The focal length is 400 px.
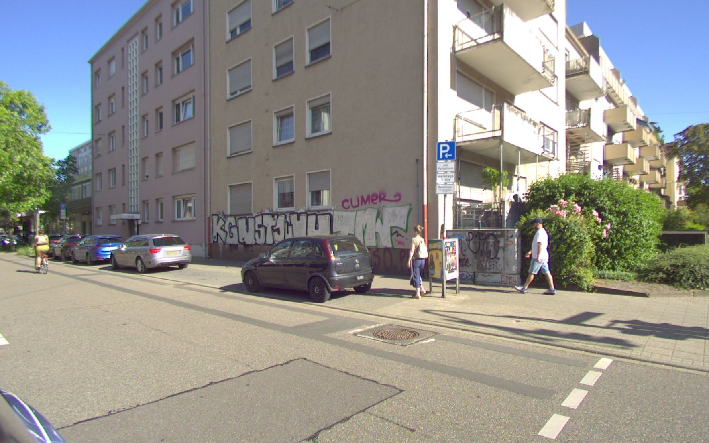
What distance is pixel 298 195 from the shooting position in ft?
52.1

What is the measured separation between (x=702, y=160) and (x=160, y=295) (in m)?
63.0

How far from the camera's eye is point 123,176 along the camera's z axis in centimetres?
2935

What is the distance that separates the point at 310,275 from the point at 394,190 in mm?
5037

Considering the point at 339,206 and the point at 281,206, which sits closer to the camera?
the point at 339,206

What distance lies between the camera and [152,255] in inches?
593

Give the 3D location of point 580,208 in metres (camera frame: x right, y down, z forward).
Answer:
(5.28, -0.30, 9.33)

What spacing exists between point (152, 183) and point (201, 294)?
18270 millimetres

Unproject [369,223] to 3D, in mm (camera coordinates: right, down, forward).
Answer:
(501, 60, 13396)

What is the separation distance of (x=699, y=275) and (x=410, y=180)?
7.22m

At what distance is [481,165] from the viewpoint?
13780mm

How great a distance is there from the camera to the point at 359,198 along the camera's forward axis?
538 inches

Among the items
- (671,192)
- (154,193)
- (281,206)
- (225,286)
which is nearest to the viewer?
(225,286)

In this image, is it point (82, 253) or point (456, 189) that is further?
point (82, 253)

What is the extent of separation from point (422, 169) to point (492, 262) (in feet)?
11.3

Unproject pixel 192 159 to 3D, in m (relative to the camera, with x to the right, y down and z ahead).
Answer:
(-9.00, -3.37, 22.33)

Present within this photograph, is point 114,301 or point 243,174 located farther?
point 243,174

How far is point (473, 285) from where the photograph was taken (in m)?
10.4

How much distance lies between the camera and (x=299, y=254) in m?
10.7

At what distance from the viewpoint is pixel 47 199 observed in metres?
32.2

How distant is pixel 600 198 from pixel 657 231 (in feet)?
7.60

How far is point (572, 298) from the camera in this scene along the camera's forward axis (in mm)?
8250

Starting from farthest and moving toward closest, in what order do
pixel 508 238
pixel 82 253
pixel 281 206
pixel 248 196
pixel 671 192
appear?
pixel 671 192, pixel 82 253, pixel 248 196, pixel 281 206, pixel 508 238
